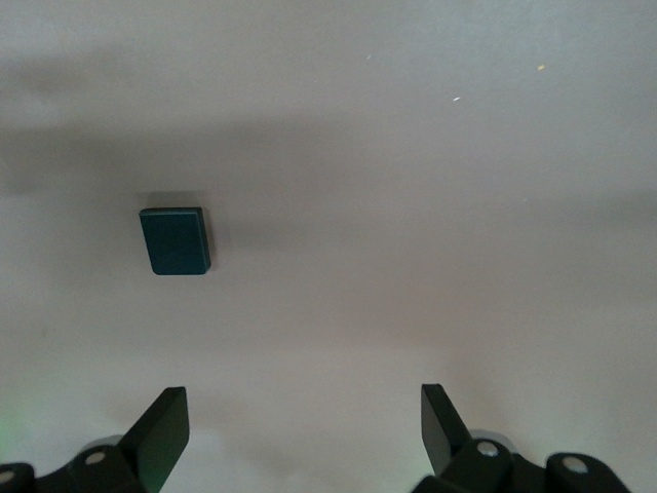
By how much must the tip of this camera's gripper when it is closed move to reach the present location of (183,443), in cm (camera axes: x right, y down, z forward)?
(-4.5, 1.4, -1.4)

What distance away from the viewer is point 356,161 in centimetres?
43.5

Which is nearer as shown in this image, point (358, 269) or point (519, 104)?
point (519, 104)

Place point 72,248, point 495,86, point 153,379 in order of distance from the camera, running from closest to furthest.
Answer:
point 495,86 < point 72,248 < point 153,379

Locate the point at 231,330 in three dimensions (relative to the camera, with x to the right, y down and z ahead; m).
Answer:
(-0.134, 0.111, 0.535)

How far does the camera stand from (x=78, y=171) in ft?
1.508

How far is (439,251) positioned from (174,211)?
313 millimetres

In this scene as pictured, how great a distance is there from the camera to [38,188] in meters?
0.472

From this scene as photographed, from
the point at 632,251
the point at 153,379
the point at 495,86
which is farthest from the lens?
the point at 153,379

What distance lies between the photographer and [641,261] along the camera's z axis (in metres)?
0.456

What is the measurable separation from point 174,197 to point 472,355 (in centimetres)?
42.8

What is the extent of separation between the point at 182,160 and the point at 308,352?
29.3 cm

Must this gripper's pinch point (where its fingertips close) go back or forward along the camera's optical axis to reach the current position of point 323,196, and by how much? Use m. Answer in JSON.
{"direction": "forward", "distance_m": 0.289}

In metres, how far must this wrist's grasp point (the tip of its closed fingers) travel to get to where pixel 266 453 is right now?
0.542

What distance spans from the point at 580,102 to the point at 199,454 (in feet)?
2.329

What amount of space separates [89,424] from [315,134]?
0.584 m

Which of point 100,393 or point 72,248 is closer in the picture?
point 72,248

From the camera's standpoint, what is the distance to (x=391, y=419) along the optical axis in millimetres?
580

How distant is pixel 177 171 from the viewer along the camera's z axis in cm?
45.2

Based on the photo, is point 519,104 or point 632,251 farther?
point 632,251

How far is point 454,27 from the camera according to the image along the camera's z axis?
37.7 centimetres

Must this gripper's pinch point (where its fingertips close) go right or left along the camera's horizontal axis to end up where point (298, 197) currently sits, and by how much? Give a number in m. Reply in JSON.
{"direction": "left", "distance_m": 0.027}

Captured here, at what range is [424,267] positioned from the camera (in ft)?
1.574

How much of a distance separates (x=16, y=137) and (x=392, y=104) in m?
0.424

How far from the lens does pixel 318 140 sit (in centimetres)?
42.8

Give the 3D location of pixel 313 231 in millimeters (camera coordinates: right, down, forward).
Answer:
(-21, -20, 471)

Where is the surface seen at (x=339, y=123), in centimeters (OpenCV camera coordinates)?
(0.9, -13.2, 42.0)
